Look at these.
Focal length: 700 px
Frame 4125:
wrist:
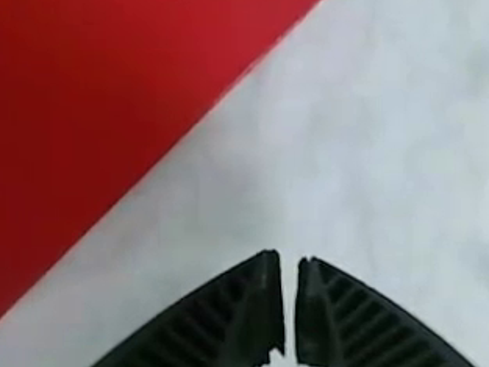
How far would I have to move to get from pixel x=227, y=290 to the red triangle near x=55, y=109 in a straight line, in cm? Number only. 4.4
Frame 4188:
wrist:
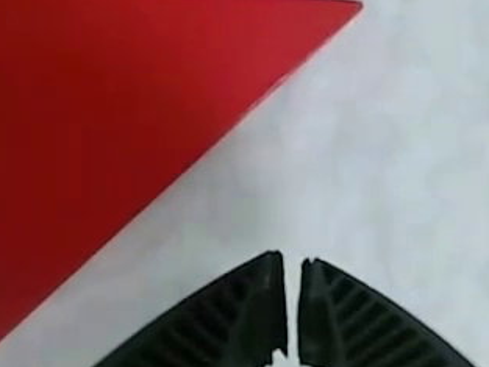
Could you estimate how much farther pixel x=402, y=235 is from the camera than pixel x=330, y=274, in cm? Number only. 2.1
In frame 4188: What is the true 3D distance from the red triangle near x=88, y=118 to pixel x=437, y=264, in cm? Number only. 7.4
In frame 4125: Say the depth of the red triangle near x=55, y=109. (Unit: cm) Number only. 12.7
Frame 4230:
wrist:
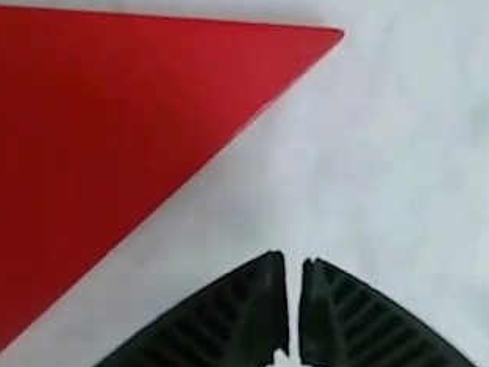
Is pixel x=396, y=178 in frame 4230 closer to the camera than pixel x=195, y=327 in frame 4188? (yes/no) No
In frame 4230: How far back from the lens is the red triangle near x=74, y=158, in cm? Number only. 13.0
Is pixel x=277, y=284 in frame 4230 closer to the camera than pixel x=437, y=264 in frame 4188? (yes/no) Yes
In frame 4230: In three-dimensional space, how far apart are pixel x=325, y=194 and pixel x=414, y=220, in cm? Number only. 2.0
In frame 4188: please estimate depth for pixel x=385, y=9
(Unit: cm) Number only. 13.4
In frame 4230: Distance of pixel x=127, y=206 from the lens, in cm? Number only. 13.1
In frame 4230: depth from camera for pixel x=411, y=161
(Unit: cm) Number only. 14.1
